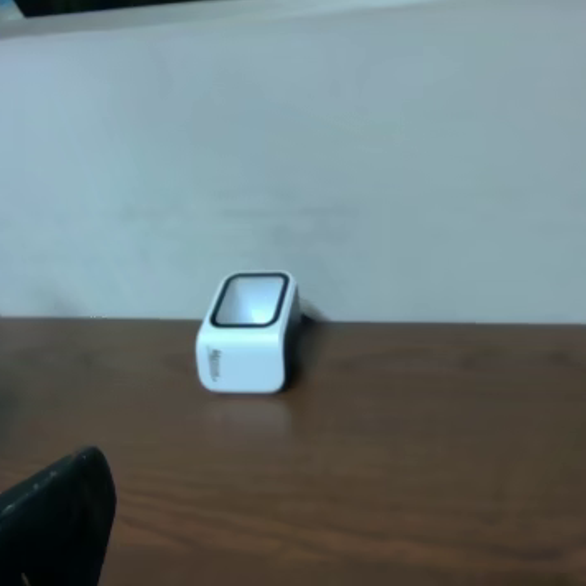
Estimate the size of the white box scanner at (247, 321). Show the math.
Real size ≈ 12.9 cm
Edge pixels: (247, 272), (247, 392)
Size in the image = 392 - 272 = 120 px
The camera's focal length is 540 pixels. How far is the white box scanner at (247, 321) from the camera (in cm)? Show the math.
Distance = focal length * real size / size in the image = 540 * 12.9 / 120 = 58.0 cm
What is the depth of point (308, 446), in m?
0.451
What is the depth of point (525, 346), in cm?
59.0
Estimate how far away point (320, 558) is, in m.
0.346
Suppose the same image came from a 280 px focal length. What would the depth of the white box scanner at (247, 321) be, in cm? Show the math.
Distance = focal length * real size / size in the image = 280 * 12.9 / 120 = 30.1 cm
